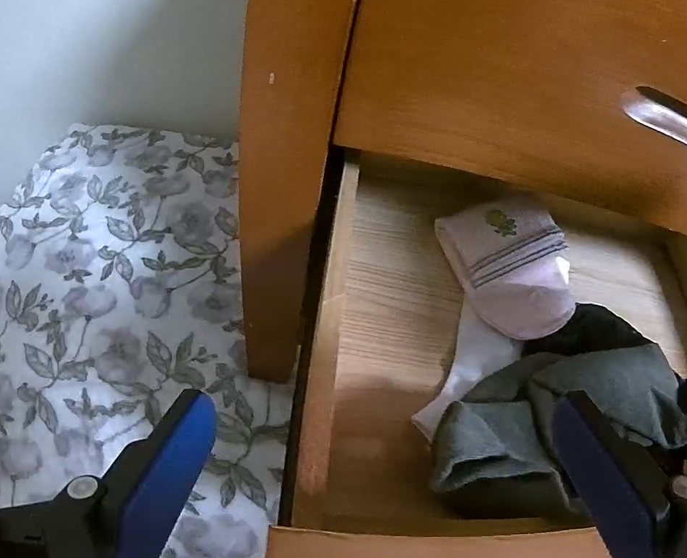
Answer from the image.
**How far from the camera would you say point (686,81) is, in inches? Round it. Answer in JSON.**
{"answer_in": 6}

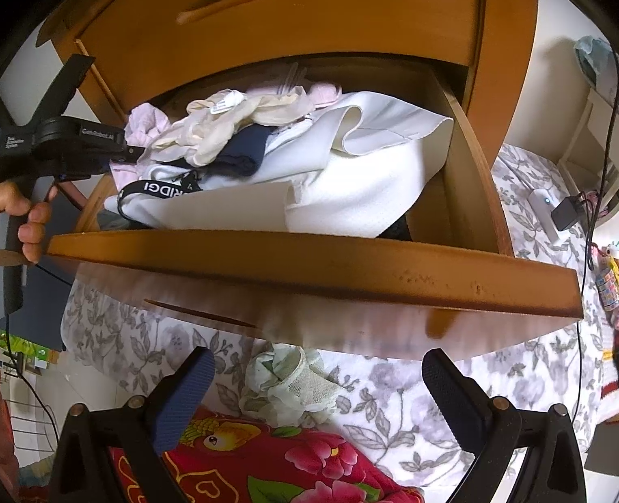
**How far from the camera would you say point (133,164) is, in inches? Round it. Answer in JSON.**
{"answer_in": 8}

